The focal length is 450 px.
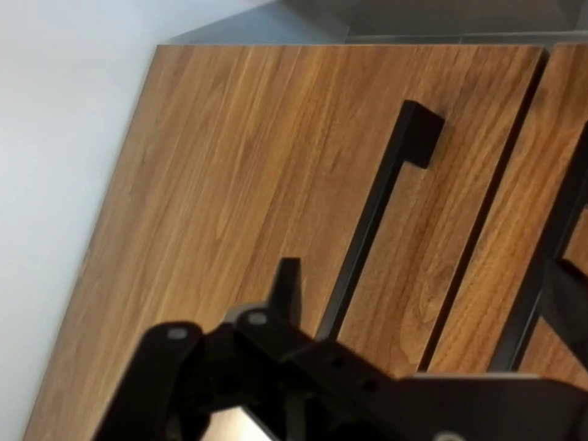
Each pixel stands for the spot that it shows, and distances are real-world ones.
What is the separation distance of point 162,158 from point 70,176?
0.183 metres

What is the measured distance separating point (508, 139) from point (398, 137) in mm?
62

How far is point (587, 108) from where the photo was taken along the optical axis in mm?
219

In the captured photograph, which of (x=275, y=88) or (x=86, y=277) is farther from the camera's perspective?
(x=86, y=277)

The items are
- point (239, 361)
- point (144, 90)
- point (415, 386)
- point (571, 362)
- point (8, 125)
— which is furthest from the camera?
point (144, 90)

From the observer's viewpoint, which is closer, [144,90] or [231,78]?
[231,78]

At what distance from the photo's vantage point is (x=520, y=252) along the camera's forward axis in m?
0.227

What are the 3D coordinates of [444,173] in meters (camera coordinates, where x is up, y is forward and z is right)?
(0.030, 0.272, 0.094)

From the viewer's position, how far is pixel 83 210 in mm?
709

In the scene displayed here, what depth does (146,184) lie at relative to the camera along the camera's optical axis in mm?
610

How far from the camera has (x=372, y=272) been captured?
0.297m

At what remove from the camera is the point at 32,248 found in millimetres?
688

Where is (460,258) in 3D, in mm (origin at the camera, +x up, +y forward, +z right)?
(-22, 251, 96)

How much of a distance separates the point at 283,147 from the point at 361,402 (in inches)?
13.34

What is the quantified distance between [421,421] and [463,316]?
18.8 cm

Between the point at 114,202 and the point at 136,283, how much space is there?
6.63 inches

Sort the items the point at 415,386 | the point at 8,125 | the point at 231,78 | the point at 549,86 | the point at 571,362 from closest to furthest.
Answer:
the point at 415,386, the point at 571,362, the point at 549,86, the point at 231,78, the point at 8,125

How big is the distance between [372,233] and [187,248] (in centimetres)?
27.8

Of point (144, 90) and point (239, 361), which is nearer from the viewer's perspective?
point (239, 361)

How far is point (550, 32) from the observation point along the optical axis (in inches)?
22.37

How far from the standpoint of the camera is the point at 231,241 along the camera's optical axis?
433mm

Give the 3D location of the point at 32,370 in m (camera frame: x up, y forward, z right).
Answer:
(-0.233, 0.740, -0.404)

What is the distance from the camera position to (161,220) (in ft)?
1.817
